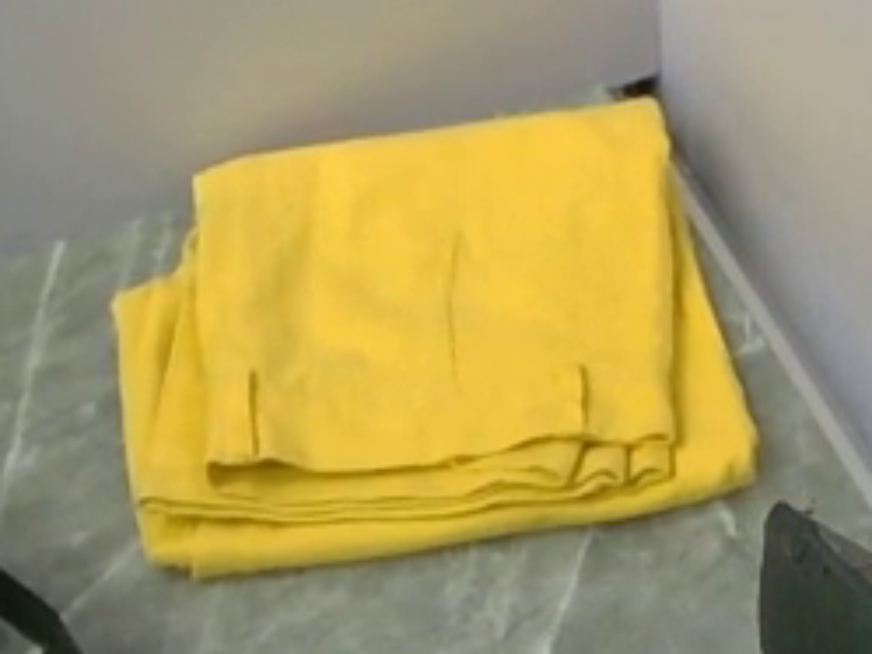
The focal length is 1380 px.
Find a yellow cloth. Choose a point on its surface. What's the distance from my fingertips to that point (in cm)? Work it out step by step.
Where the fingertips would meet: pixel (351, 550), depth ≈ 14.9 cm
Yellow cloth: pixel (418, 340), depth ≈ 65.1 cm
Ahead = object depth − fingertip depth = 65.1 − 14.9 = 50.2 cm
Right of the fingertips ≈ 1.4 cm
Down from the fingertips ≈ -3.7 cm
Distance = √(ahead² + right² + down²) = √(50.2² + 1.4² + (-3.7)²) = 50.4 cm
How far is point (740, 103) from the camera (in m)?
0.687
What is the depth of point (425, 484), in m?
0.605
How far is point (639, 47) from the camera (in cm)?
79.3
